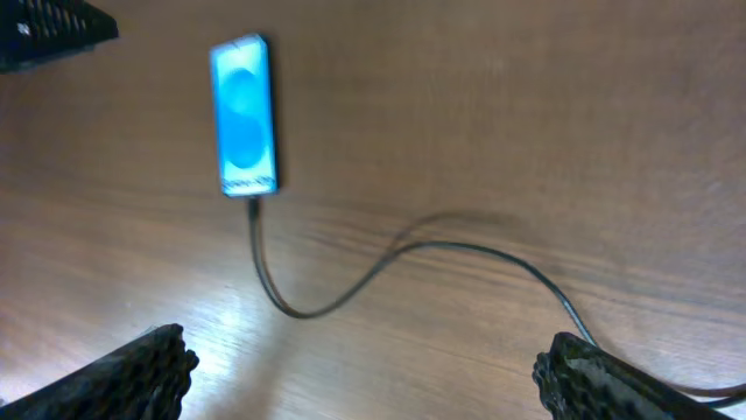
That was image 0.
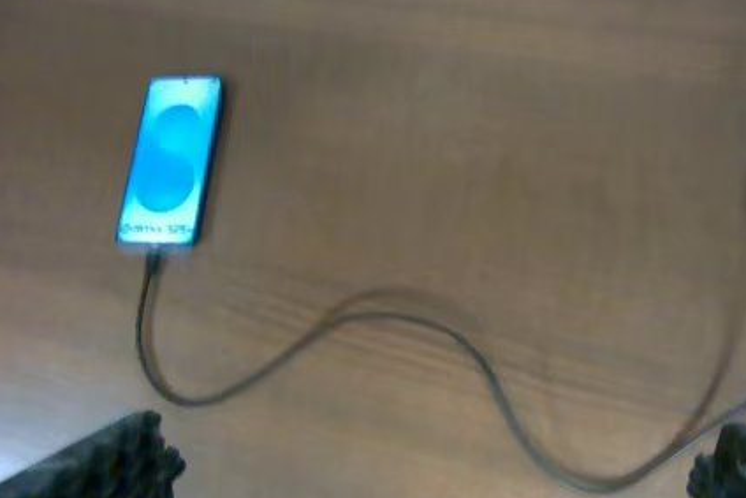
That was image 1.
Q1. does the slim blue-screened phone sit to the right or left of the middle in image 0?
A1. Left

